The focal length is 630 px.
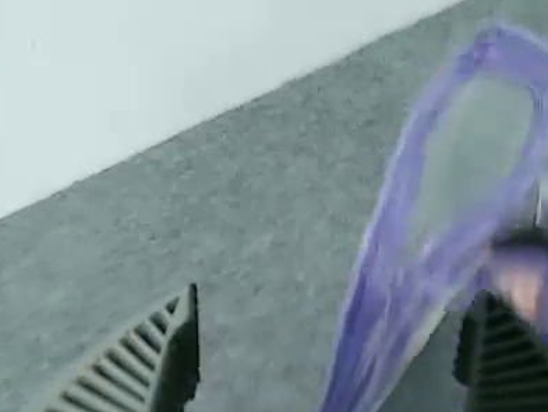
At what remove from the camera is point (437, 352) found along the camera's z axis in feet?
1.225

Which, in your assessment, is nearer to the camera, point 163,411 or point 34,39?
point 163,411

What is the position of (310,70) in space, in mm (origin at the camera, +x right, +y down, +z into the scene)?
(34, -127, 594)

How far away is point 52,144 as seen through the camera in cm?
51.4

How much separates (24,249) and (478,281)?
417 mm

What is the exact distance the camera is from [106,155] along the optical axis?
1.787 feet

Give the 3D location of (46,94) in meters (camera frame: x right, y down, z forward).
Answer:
(-0.178, -0.087, 0.487)

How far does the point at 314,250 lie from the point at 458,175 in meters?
0.120

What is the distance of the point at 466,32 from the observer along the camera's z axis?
0.587 metres

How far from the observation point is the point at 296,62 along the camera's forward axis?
1.914 ft

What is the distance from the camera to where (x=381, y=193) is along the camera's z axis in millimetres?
471

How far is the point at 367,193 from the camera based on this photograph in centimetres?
47.2

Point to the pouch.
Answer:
[439,228]

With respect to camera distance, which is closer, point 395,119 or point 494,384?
point 494,384

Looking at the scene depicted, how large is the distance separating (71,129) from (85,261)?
115mm

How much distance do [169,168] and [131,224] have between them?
0.214 ft

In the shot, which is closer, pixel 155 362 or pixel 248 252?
pixel 155 362

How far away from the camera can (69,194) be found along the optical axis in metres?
0.535
